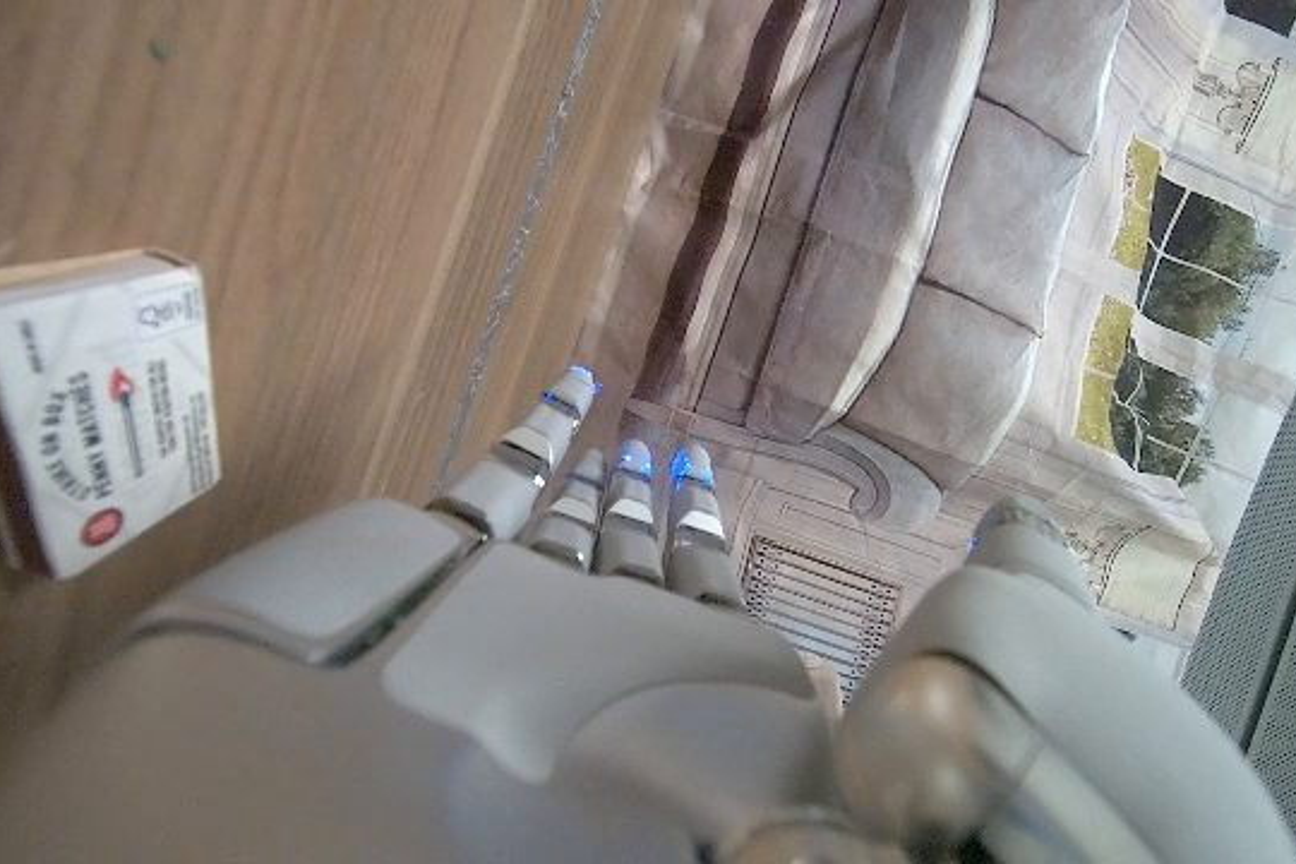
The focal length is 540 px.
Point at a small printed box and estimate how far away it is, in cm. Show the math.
Position in the image: (90, 394)
Edges: (54, 263), (98, 560)
Size in pixels = √((98 - 54)² + (560 - 263)²) = 300 px
Real size ≈ 5.3 cm
Distance = focal length · real size / size in pixels = 540 · 5.3 / 300 = 9.5 cm
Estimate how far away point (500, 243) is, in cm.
28.0
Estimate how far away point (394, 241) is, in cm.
19.0
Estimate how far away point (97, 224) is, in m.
0.099
